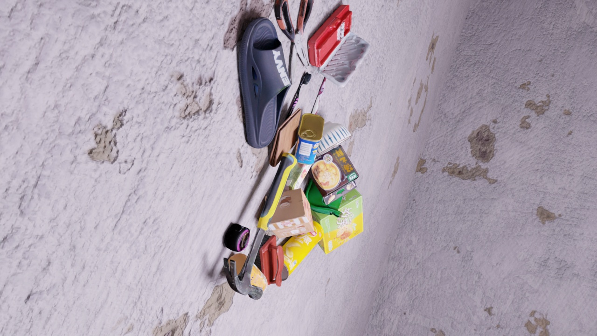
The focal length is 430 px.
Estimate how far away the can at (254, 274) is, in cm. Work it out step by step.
Opposite edges: (232, 255), (265, 291)
Physical size parallel to the image plane ≈ 11.2 cm
Apparent size = √((265 - 232)² + (291 - 255)²) = 49 px
Distance from the camera = focal length · physical size / apparent size = 430 · 11.2 / 49 = 98.3 cm
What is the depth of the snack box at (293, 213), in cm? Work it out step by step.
Opposite edges: (289, 190), (289, 236)
Physical size parallel to the image plane ≈ 11.2 cm
Apparent size = 236 - 190 = 46 px
Distance from the camera = focal length · physical size / apparent size = 430 · 11.2 / 46 = 104.7 cm
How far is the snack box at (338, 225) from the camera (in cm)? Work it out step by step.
Opposite edges: (313, 220), (360, 195)
Physical size parallel to the image plane ≈ 17.1 cm
Apparent size = √((360 - 313)² + (220 - 195)²) = 53 px
Distance from the camera = focal length · physical size / apparent size = 430 · 17.1 / 53 = 138.7 cm
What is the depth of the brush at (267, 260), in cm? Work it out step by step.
Opposite edges: (274, 235), (268, 284)
Physical size parallel to the image plane ≈ 12.3 cm
Apparent size = √((274 - 268)² + (284 - 235)²) = 49 px
Distance from the camera = focal length · physical size / apparent size = 430 · 12.3 / 49 = 107.9 cm
